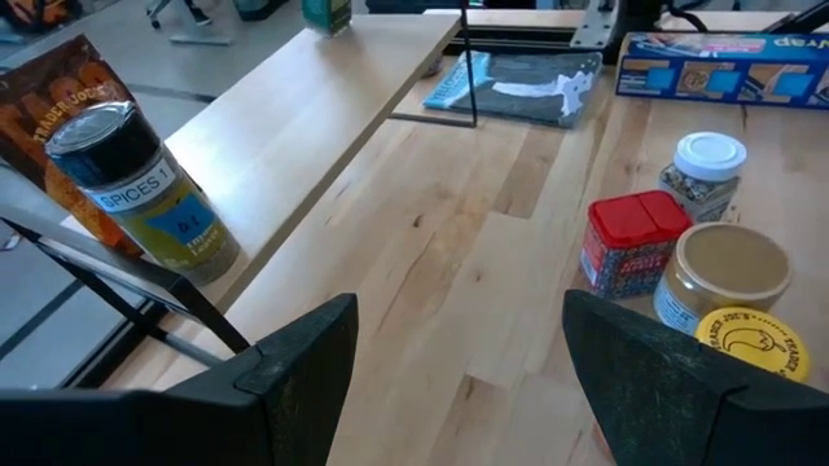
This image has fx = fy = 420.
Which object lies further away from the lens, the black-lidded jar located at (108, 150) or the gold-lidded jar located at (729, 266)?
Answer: the gold-lidded jar
